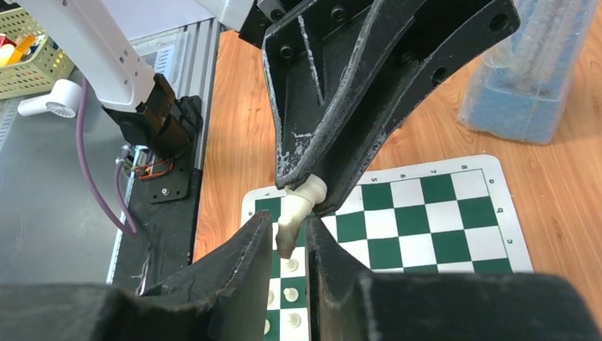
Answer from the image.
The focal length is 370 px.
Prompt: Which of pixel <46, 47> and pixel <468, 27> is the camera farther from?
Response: pixel <46, 47>

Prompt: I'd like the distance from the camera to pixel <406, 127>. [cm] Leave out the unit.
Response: 50.9

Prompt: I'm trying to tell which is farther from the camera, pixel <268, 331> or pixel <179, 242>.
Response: pixel <179, 242>

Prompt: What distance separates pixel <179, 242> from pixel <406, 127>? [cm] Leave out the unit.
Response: 35.6

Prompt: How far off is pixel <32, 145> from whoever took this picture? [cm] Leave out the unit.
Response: 72.0

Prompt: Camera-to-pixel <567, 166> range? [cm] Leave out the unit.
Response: 42.4

